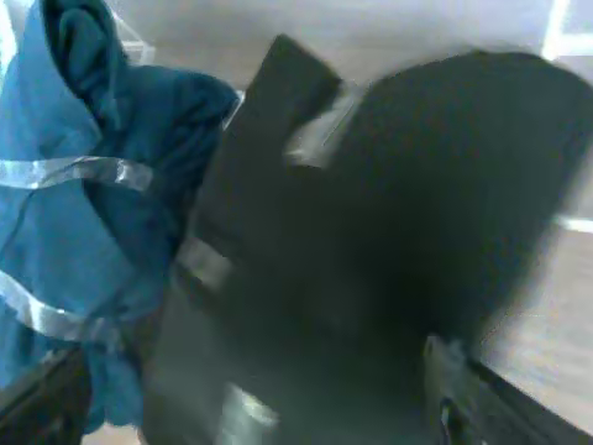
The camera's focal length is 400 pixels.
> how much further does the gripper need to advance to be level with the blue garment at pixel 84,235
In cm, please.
8.7 centimetres
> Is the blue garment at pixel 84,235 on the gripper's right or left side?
left
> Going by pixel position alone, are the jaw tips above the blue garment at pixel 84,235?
no
